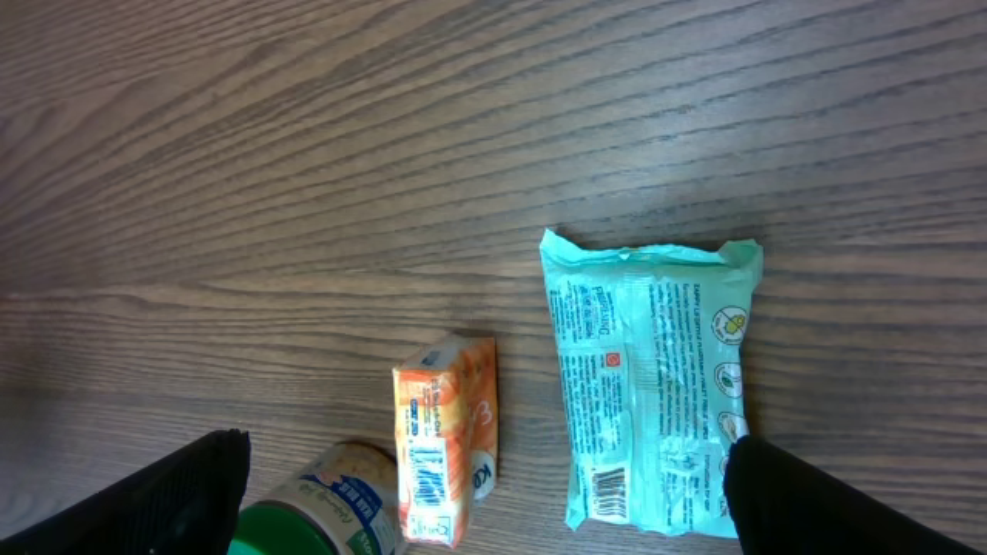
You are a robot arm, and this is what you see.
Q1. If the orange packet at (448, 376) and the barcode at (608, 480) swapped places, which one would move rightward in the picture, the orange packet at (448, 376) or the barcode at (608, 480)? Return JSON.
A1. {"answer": "the orange packet"}

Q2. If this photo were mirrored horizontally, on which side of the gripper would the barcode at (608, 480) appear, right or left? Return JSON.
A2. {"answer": "left"}

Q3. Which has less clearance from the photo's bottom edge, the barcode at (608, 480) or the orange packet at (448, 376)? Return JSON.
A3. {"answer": "the barcode"}

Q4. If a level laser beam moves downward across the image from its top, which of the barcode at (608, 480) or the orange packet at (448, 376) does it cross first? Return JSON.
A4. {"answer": "the orange packet"}

